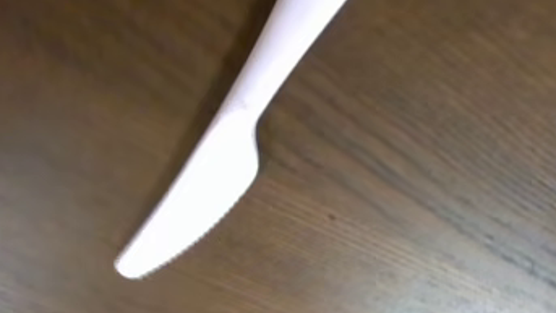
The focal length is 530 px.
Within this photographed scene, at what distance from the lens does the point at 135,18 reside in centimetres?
16.5

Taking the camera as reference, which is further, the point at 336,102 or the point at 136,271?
the point at 136,271

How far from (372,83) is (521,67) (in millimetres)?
48

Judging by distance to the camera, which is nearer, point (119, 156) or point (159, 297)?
point (119, 156)

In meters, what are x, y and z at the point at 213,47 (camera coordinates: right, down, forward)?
(-0.019, -0.033, 0.168)

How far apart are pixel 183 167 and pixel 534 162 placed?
0.12 m

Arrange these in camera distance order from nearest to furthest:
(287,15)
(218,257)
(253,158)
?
1. (287,15)
2. (253,158)
3. (218,257)

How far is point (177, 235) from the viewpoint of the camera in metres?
0.20

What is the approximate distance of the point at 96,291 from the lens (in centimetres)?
21.1

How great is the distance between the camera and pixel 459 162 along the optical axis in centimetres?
18.0

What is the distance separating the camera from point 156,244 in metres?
0.20

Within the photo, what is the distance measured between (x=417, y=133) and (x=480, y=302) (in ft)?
0.27

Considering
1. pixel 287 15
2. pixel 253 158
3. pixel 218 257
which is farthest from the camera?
pixel 218 257

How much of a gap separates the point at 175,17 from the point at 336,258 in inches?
4.03

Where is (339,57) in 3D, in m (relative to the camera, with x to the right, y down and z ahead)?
(0.020, -0.031, 0.166)

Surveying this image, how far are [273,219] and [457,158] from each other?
6.9 cm

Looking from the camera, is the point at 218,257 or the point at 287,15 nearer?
the point at 287,15

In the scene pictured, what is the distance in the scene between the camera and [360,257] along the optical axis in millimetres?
198

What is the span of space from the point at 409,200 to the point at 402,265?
29 mm

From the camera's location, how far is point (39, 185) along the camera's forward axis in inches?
7.52

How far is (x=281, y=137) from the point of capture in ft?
0.59

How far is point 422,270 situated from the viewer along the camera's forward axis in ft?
0.66

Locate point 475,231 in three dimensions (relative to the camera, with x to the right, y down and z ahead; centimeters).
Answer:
(7.5, 2.8, 19.1)
